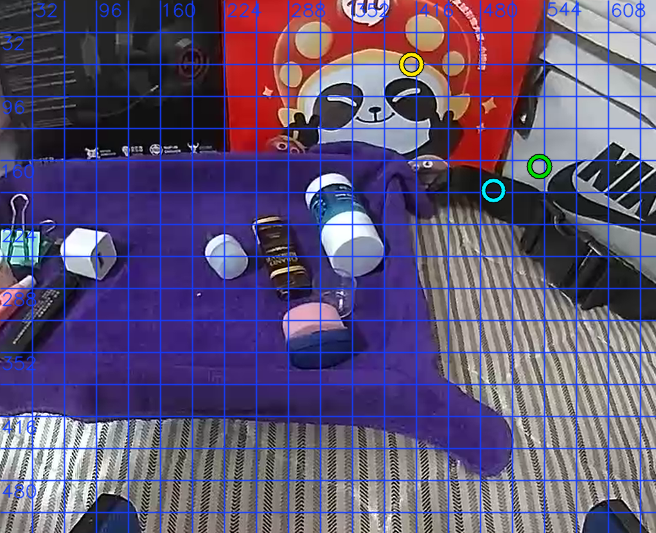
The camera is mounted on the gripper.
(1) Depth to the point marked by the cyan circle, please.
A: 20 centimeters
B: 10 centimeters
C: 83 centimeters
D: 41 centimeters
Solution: D
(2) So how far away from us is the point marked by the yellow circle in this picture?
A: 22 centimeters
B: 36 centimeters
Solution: B
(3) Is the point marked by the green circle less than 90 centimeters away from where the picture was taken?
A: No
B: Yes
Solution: B
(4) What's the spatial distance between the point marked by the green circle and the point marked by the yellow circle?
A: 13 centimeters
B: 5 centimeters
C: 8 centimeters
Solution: A
